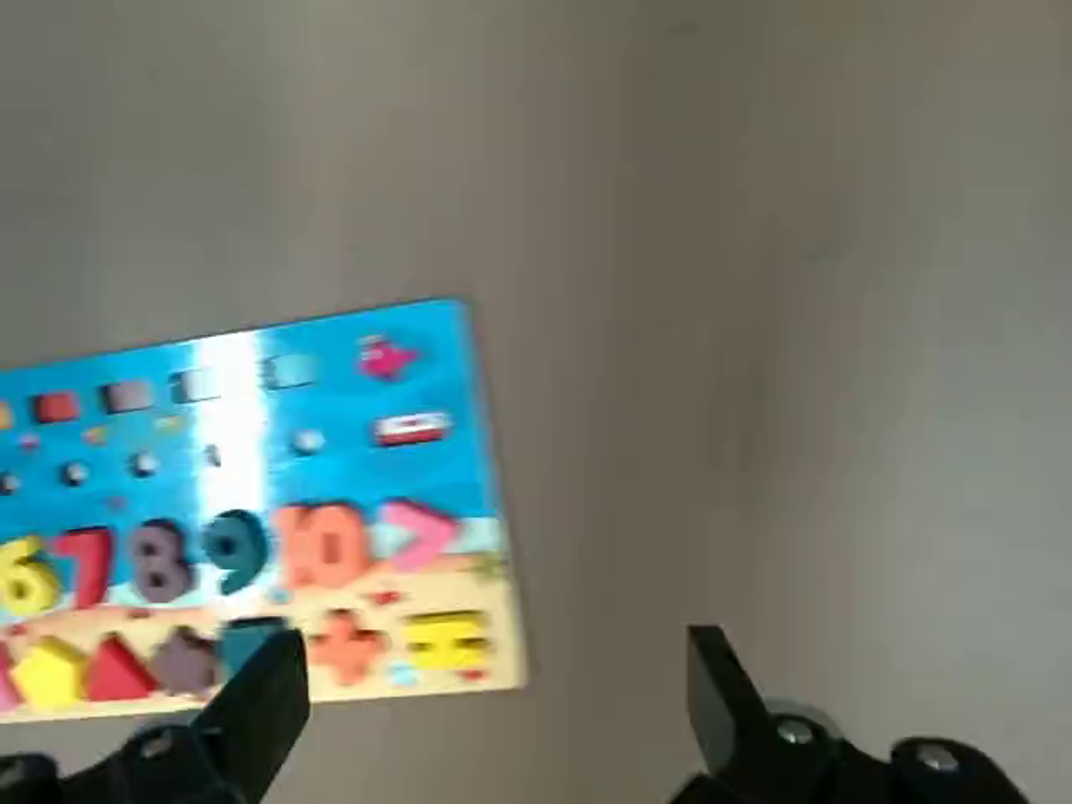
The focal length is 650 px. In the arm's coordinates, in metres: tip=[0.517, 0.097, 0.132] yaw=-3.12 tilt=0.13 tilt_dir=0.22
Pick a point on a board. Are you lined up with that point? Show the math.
Board: at (387, 421)
Going straight down, the gripper lands at: (556, 489)
Offset right in the picture ≈ -0.072 m
Offset up in the picture ≈ 0.031 m
Picture right, in the arm's axes = (cos(yaw), sin(yaw)) = (cos(-3.12), sin(-3.12)) = (-1.000, -0.022)
Picture up, in the arm's axes = (-sin(yaw), cos(yaw)) = (0.022, -1.000)
Move = offset right · picture right + offset up · picture up = -0.072 · (-1.000, -0.022) + 0.031 · (0.022, -1.000) = (0.073, -0.029) m
Target = tip + move = (0.517, 0.097) + (0.073, -0.029) = (0.590, 0.068) m
Distance to move = √(0.073² + (-0.029)²) = 0.079 m
Lined up (within 0.02 m)? 0.079 ≥ 0.02, so no
